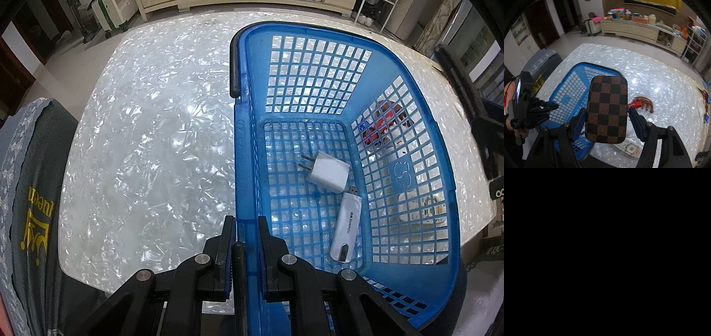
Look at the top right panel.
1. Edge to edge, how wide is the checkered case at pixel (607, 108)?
0.062 meters
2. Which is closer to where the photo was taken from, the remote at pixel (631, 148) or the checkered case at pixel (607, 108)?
the checkered case
